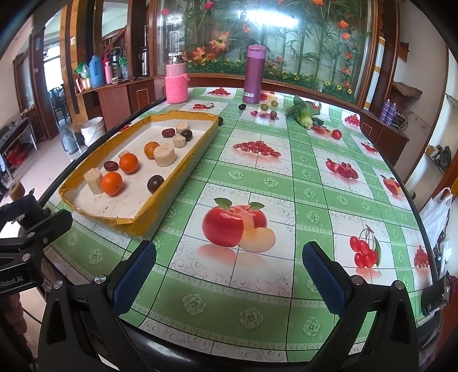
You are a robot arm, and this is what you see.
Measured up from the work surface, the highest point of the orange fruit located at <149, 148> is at 0.027 meters.
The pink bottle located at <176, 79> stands 0.165 meters high.
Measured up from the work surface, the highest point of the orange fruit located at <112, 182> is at 0.033 meters.
